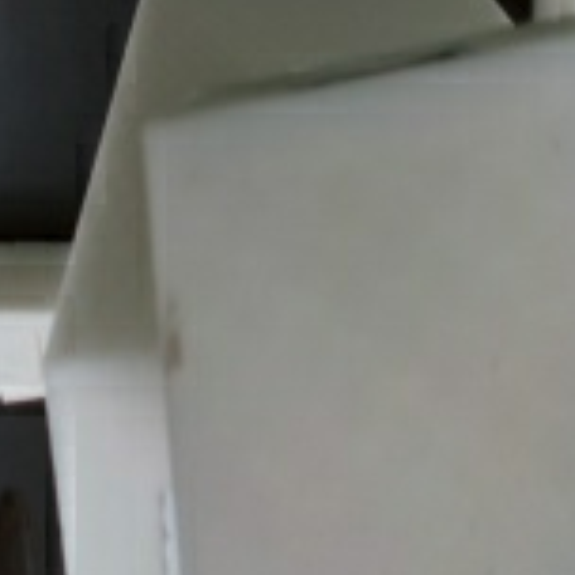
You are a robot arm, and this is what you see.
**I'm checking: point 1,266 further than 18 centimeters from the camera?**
Yes.

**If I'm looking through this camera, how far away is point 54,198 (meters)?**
0.233 meters.

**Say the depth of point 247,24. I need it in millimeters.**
150 millimeters.

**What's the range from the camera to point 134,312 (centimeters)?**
10.6 centimeters.

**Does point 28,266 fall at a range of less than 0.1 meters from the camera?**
No.

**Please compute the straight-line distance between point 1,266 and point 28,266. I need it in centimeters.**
1.0 centimeters.

